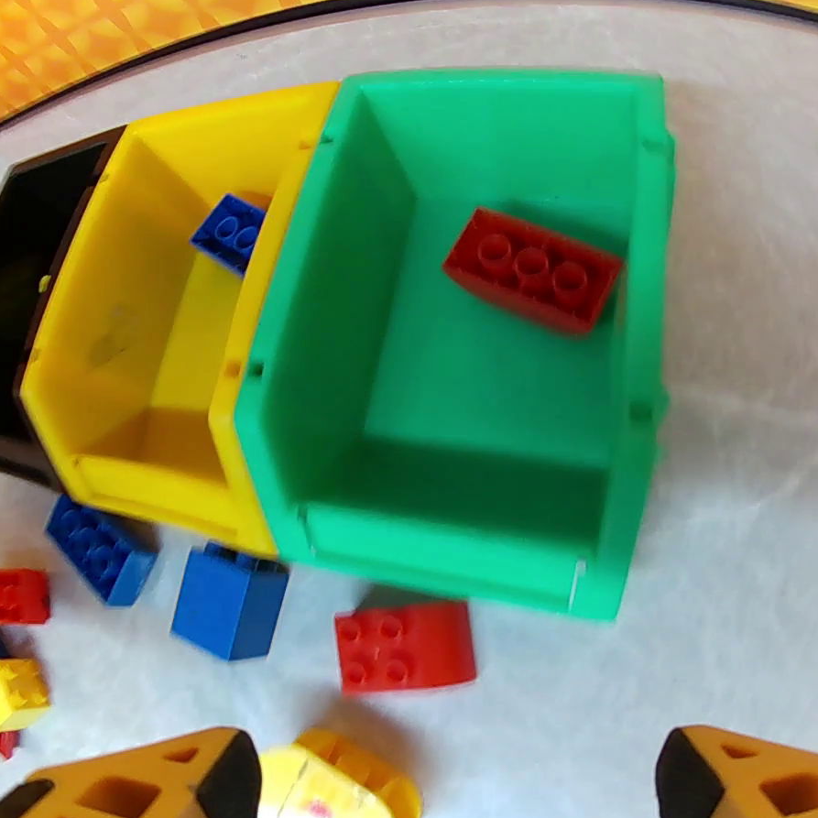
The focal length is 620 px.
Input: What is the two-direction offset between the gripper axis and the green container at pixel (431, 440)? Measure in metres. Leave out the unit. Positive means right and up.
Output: (-0.006, -0.027)
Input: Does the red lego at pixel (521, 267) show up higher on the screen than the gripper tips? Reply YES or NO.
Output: YES
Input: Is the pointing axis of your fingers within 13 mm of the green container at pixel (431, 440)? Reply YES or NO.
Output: NO
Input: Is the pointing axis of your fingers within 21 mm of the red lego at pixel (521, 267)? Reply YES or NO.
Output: NO
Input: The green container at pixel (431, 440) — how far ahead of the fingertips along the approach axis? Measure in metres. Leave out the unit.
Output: 0.157
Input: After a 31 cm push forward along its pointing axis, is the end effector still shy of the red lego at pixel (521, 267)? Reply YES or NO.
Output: NO
